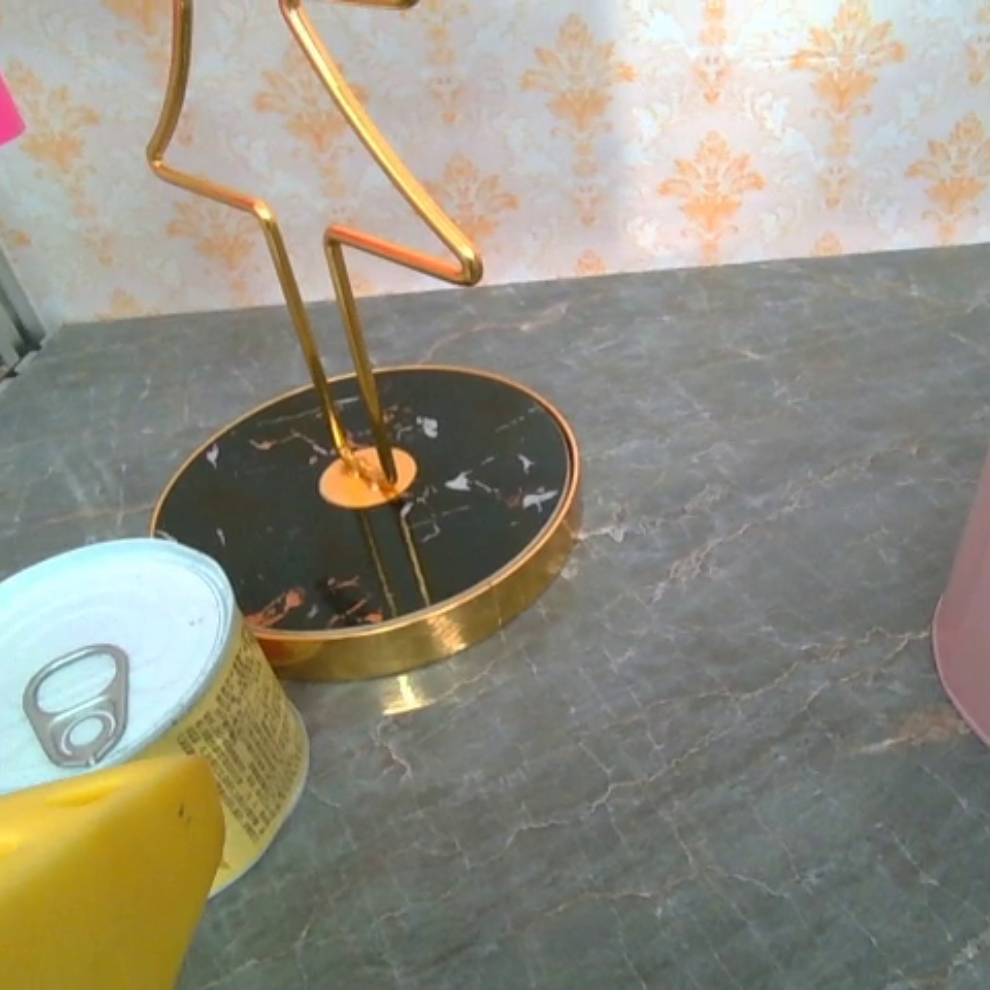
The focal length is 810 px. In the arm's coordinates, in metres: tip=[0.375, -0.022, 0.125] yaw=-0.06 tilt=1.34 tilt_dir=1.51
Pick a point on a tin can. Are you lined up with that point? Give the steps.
Tin can: pixel (102, 691)
Where the gripper would land if lowered vertically: below the picture
Gap right in the picture ≈ -0.115 m
Gap up in the picture ≈ 0.061 m
Picture right, in the arm's axes = (cos(yaw), sin(yaw)) = (cos(-0.06), sin(-0.06)) = (0.998, -0.060)
Picture up, in the arm's axes = (-sin(yaw), cos(yaw)) = (0.060, 0.998)
Move = gap right × picture right + gap up × picture up = -0.115 × (0.998, -0.060) + 0.061 × (0.060, 0.998) = (-0.111, 0.068) m
Target = tip + move = (0.375, -0.022) + (-0.111, 0.068) = (0.264, 0.046) m
Length of the move = √((-0.111)² + 0.068²) = 0.130 m
Lined up (within 0.02 m)? 0.130 ≥ 0.02, so no
